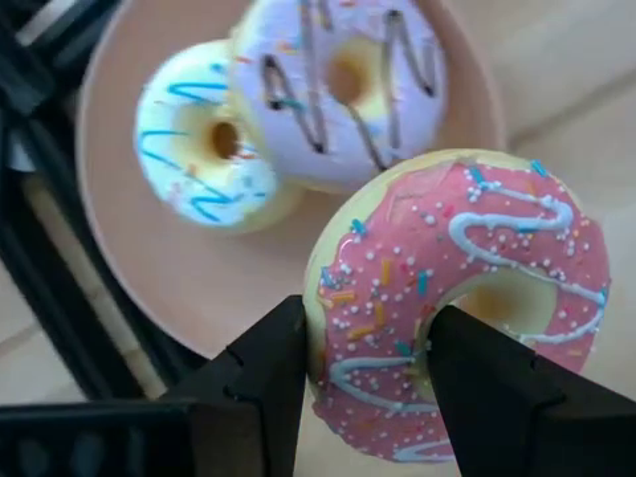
Compare the depth of the spot at pixel (615, 151) and the spot at pixel (501, 383). Which is farther? The spot at pixel (615, 151).
How far from the camera would you say the spot at pixel (404, 353) is? About 0.092 m.
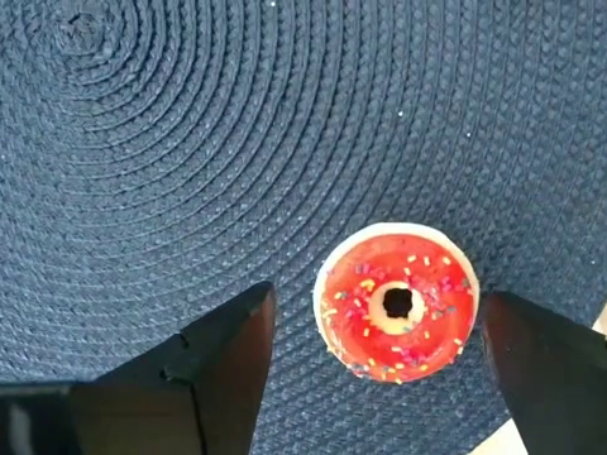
Compare the depth of the spot at pixel (493, 309) and the spot at pixel (223, 258). Which is farther? The spot at pixel (223, 258).
How far from the camera would you say the spot at pixel (339, 376) is? About 0.140 m.
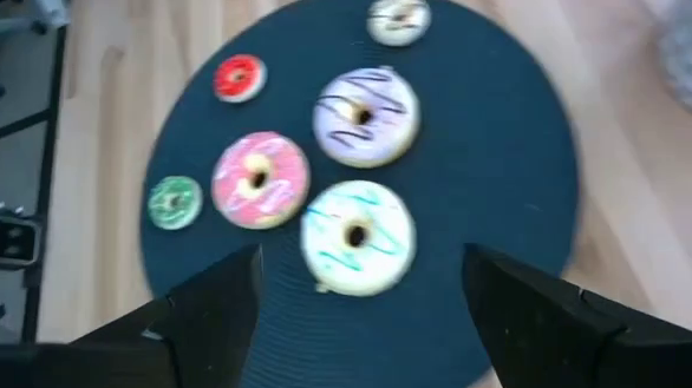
Compare the depth of the spot at pixel (663, 223) and the spot at pixel (8, 282). Which is farther? The spot at pixel (8, 282).
How far from the camera would you say the spot at pixel (683, 130) is? About 0.265 m.
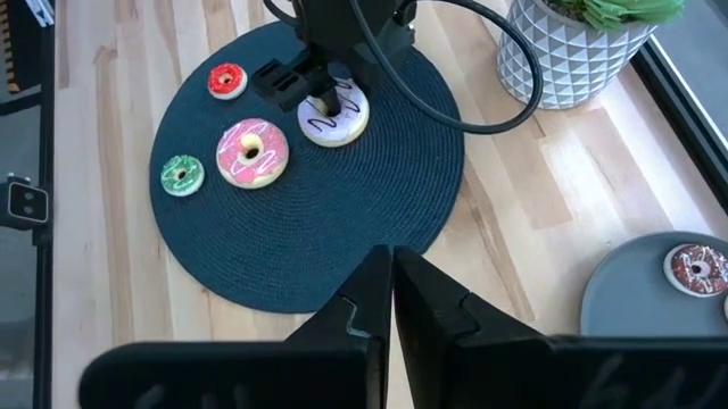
Compare the depth of the spot at pixel (441, 293) and the spot at pixel (542, 208). Which is farther? The spot at pixel (542, 208).
How far from the camera would you say the spot at pixel (240, 176) is? About 0.409 m.
